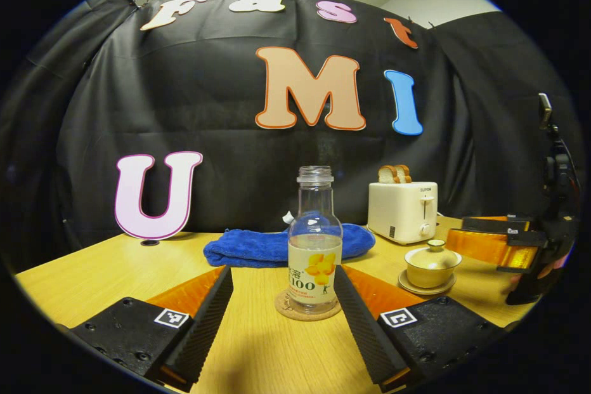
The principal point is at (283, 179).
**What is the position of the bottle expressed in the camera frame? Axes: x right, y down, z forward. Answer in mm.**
33, 54, 185

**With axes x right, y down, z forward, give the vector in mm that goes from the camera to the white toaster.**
267, 95, 394

